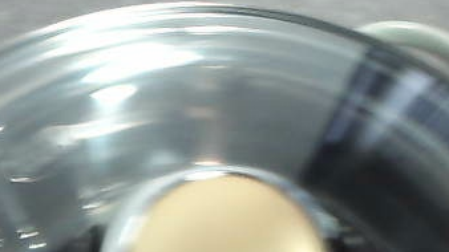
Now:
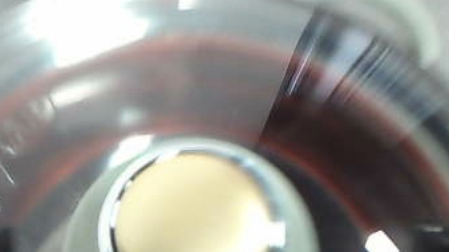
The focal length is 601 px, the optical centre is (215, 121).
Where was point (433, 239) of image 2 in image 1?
on the gripper
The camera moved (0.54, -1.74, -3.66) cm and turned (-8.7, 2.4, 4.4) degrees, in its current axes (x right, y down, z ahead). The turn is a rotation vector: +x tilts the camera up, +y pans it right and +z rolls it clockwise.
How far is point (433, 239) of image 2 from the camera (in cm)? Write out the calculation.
In image 1: it moves with the camera, so can't triangulate
Estimated depth ≈ 12.4 cm
